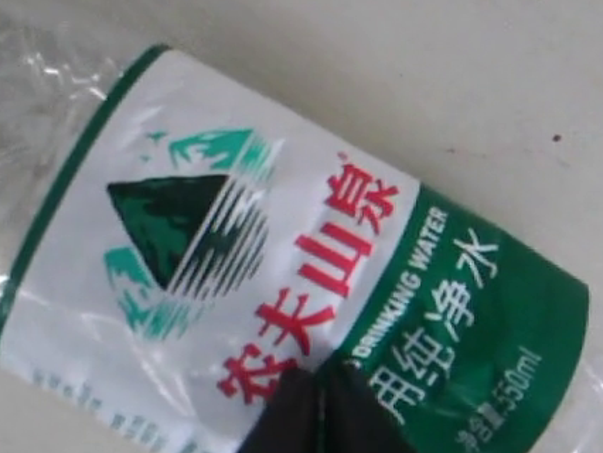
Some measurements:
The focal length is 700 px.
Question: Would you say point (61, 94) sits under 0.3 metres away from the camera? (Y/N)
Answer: Y

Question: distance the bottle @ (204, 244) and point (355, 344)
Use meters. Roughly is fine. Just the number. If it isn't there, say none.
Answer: 0.03

